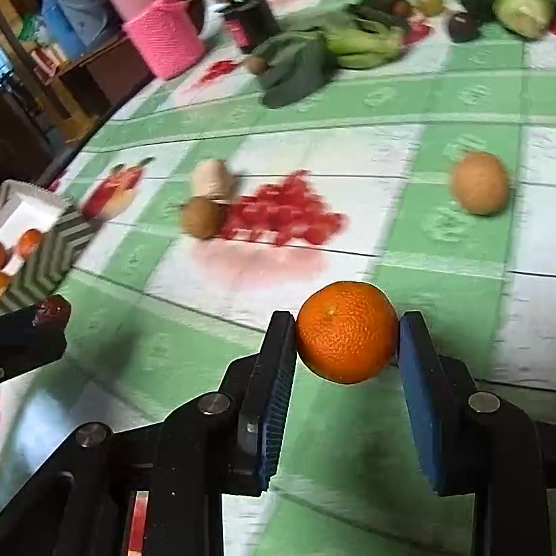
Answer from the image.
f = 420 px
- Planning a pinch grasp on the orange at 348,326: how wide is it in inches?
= 1.1
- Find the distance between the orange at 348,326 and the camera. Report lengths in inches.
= 4.3
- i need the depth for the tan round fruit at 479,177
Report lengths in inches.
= 6.4
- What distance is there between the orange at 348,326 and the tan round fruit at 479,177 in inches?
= 3.5
